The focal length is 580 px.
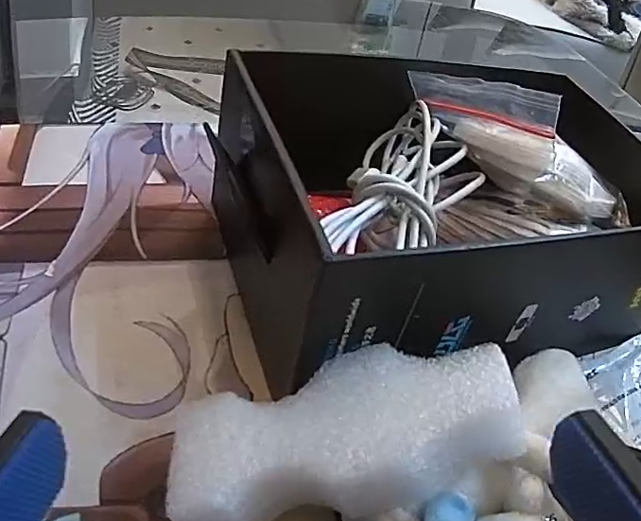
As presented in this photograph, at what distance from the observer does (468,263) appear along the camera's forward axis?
15.4cm

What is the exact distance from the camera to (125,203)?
24.9 centimetres

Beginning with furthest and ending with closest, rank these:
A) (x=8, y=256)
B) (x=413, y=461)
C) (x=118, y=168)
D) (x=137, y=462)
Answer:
(x=118, y=168)
(x=8, y=256)
(x=137, y=462)
(x=413, y=461)

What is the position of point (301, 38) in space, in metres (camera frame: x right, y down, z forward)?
(-0.017, -0.199, 0.493)

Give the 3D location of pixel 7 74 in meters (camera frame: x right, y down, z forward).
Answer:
(-0.204, -0.120, 0.325)

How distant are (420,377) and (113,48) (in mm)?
343

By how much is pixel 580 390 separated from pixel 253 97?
14.3 centimetres

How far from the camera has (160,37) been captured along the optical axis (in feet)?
1.343

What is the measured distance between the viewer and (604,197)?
0.759 ft

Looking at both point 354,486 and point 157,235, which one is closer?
point 354,486

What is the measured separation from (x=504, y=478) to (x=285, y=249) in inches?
3.47

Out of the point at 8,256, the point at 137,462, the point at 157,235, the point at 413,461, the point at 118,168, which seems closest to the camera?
the point at 413,461

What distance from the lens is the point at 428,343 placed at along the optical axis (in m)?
0.175

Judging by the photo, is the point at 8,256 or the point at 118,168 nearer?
the point at 8,256

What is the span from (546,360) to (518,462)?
4.6 cm

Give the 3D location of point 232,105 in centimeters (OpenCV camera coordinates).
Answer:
(-3.3, -5.8, 20.9)

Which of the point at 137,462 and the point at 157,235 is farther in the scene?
the point at 157,235

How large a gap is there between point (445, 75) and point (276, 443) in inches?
7.04

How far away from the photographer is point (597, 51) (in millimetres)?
1028

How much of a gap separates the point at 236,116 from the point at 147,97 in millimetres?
148

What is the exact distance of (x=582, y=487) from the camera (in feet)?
0.312

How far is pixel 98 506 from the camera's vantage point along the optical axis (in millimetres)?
150

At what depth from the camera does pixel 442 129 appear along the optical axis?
0.230 metres
